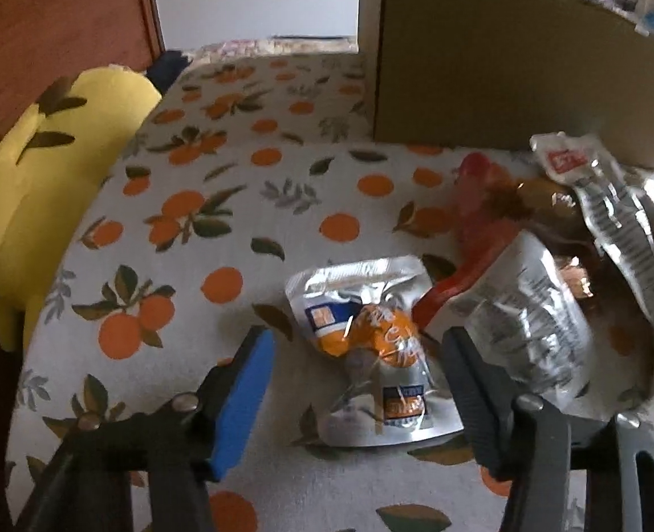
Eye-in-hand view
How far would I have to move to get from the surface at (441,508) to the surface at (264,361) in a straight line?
8.3 cm
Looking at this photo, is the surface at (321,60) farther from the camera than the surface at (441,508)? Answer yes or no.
yes
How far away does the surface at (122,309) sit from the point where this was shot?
15.4 cm
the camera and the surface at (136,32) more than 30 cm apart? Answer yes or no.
yes
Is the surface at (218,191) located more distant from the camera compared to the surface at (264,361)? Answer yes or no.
yes
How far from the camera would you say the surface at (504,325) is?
12.0 cm
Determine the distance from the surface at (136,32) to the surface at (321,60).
79.7 cm
